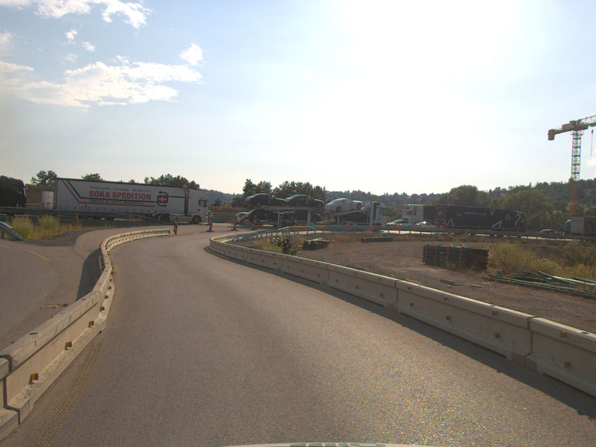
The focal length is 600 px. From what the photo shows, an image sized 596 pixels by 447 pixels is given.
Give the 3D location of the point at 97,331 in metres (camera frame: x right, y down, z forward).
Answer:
(-2.54, 1.30, 7.64)

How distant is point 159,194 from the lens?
6744 centimetres

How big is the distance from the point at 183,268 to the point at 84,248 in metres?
10.2

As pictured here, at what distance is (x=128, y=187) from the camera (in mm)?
65835

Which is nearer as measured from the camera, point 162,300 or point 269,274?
point 162,300

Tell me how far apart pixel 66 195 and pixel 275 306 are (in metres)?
57.6

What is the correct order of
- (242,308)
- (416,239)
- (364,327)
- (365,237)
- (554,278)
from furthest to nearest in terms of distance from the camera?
(416,239) → (365,237) → (554,278) → (242,308) → (364,327)

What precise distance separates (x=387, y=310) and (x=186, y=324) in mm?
3501

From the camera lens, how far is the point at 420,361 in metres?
6.65

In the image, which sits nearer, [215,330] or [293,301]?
[215,330]

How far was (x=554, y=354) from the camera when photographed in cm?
602

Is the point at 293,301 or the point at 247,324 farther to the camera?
the point at 293,301

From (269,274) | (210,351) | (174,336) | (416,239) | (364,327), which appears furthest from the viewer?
(416,239)

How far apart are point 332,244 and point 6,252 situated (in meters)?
40.2

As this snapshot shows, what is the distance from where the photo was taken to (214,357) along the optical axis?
22.3 ft

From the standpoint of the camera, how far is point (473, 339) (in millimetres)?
7569

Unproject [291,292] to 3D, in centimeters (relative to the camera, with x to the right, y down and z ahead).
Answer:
(-13, 138, 1264)

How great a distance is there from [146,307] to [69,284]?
437 centimetres

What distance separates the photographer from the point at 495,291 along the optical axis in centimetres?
1827

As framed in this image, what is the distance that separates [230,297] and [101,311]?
3.26 meters

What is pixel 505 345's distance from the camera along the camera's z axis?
6895 millimetres

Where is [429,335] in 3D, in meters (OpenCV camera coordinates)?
(1.76, 1.43, 8.04)

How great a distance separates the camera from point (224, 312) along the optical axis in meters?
10.1
